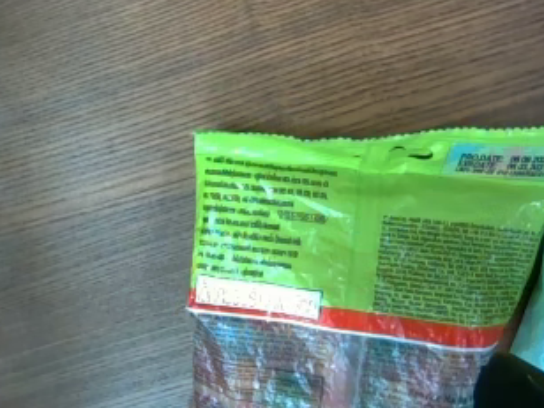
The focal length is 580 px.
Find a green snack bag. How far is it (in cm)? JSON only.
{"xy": [371, 235], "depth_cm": 22.0}
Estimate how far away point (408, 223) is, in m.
0.22
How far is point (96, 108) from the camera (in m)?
0.26
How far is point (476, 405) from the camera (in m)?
0.10
